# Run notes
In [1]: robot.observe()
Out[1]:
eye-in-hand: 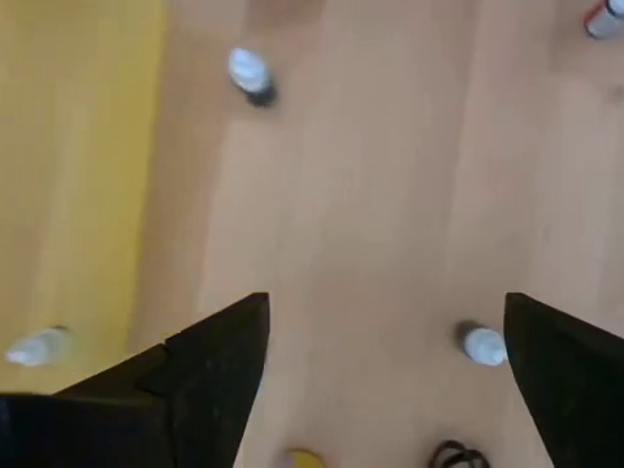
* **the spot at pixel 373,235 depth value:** 25.0 cm
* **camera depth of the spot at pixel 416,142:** 25.1 cm
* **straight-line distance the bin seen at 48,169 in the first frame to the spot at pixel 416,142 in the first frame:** 22.4 cm
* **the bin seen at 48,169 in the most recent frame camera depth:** 27.0 cm
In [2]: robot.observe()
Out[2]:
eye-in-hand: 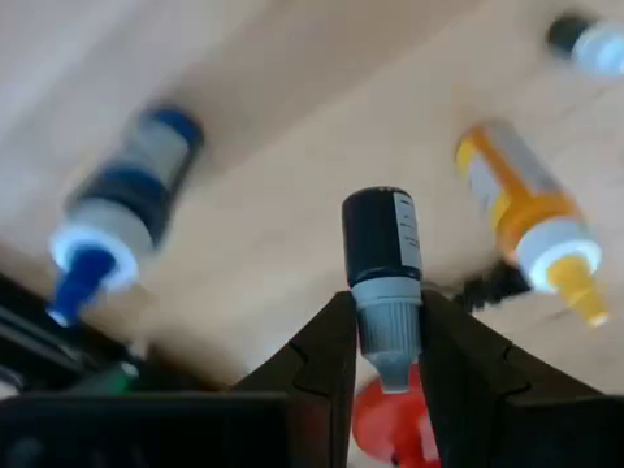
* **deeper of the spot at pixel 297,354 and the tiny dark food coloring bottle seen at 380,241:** The tiny dark food coloring bottle seen at 380,241
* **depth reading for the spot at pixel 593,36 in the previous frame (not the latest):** 24.5 cm
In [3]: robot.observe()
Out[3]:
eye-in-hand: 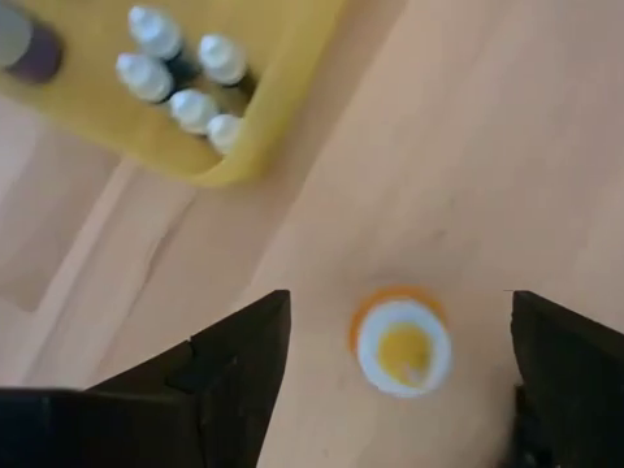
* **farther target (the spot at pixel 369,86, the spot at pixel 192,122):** The spot at pixel 369,86
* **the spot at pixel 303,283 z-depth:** 22.5 cm
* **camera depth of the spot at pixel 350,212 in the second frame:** 10.5 cm
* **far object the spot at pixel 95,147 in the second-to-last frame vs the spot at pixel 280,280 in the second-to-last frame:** The spot at pixel 280,280 in the second-to-last frame
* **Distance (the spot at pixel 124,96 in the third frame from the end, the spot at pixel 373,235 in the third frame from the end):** 17.5 cm
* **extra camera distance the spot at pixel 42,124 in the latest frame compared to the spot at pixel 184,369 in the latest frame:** 18.5 cm
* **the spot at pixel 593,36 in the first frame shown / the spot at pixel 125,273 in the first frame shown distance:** 32.2 cm
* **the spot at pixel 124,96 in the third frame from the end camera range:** 26.9 cm
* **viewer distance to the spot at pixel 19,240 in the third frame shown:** 24.8 cm
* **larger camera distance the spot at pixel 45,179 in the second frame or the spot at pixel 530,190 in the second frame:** The spot at pixel 45,179 in the second frame
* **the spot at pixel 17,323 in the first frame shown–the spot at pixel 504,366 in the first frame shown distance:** 29.1 cm
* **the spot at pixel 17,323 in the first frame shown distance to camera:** 26.6 cm
